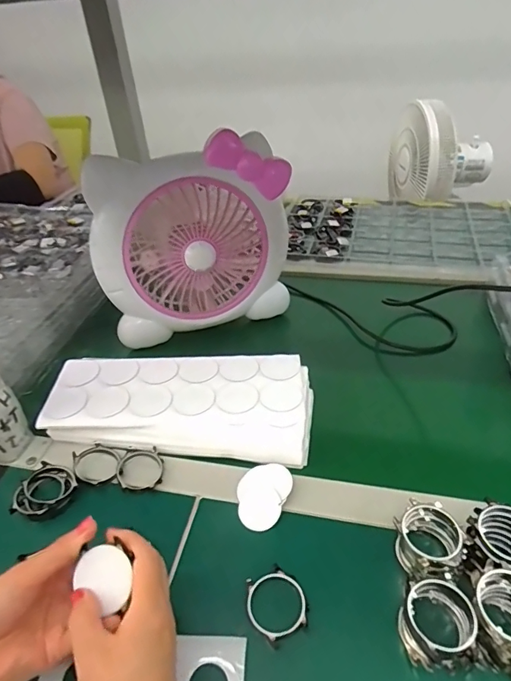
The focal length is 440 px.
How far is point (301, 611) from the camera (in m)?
0.35
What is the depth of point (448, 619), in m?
0.29
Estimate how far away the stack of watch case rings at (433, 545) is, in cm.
36.0
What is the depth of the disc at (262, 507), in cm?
41.8
